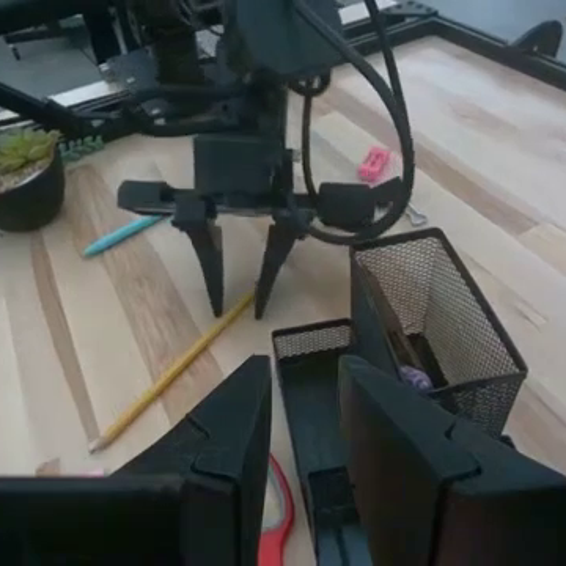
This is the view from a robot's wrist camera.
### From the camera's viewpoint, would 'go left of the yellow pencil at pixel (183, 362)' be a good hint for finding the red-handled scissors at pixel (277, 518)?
no

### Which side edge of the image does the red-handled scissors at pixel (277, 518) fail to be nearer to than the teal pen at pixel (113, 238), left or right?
left

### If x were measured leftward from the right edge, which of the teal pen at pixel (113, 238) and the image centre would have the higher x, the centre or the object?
the object

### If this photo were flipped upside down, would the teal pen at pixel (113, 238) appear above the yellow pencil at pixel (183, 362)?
no

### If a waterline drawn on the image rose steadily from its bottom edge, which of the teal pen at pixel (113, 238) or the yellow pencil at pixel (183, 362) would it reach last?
the teal pen

